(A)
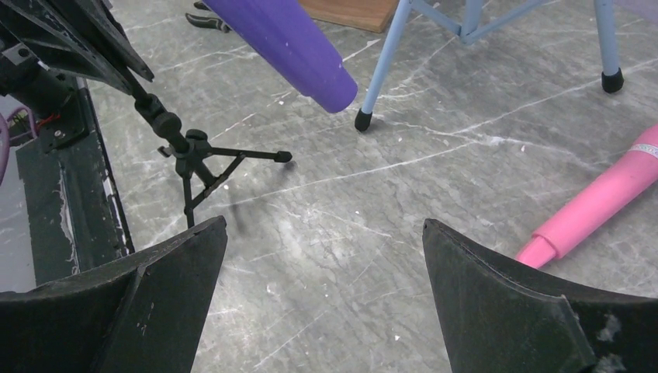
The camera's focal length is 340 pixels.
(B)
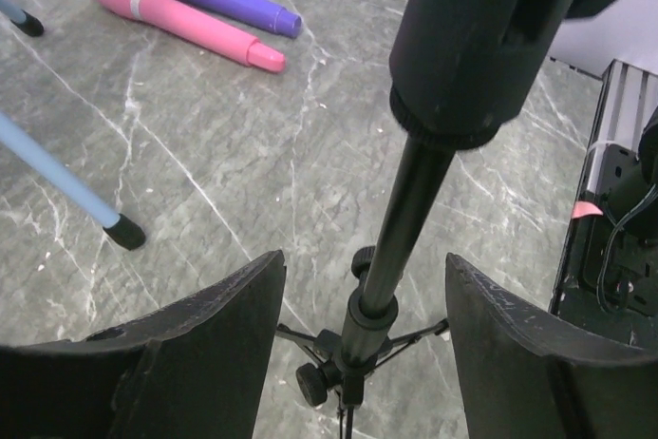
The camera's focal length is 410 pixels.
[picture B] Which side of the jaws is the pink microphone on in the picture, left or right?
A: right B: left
B
